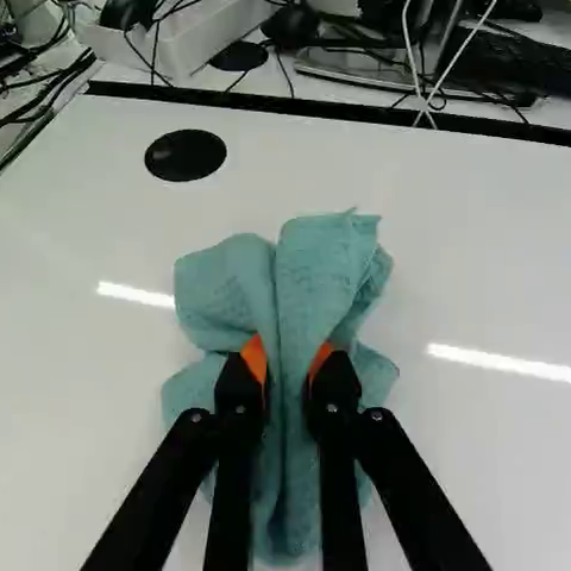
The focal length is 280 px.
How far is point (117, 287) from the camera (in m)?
0.225
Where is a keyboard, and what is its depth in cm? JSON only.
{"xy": [494, 60], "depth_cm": 34.2}
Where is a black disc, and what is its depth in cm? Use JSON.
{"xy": [184, 155], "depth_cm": 30.5}
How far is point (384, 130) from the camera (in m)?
0.331
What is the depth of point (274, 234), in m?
0.256
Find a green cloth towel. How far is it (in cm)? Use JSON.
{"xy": [306, 290], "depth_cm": 15.9}
